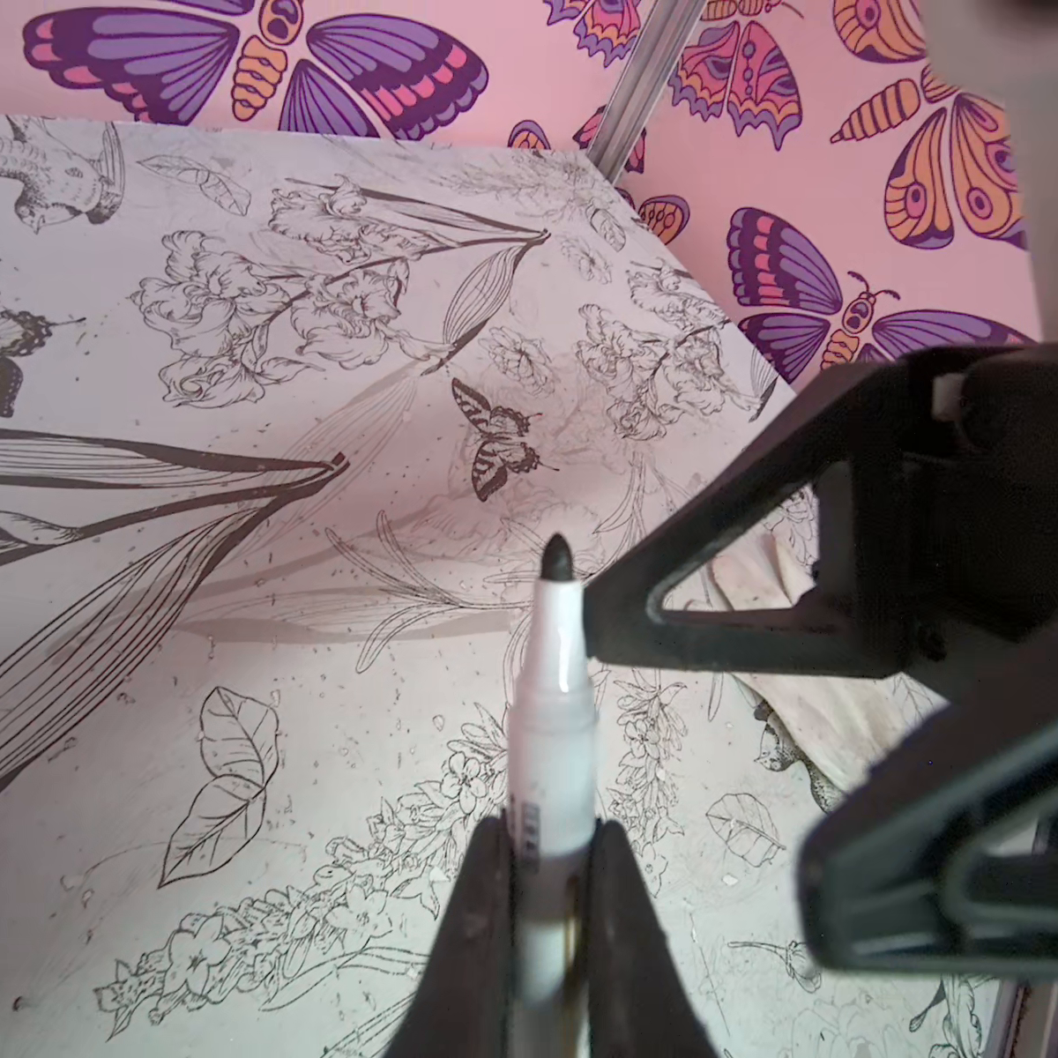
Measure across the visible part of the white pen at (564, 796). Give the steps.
True size ≈ 1.2 cm
Endpoints: (509, 796), (595, 796)
Size in the image = 595 − 509 = 86 px
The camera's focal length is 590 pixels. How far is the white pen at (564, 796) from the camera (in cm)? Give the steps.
Depth = focal length × true size / size in the image = 590 × 1.2 / 86 = 8.2 cm
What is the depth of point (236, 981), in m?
0.200
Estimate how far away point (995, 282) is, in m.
0.506
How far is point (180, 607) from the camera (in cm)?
25.3
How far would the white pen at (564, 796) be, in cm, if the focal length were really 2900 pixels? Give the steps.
Depth = focal length × true size / size in the image = 2900 × 1.2 / 86 = 40.5 cm
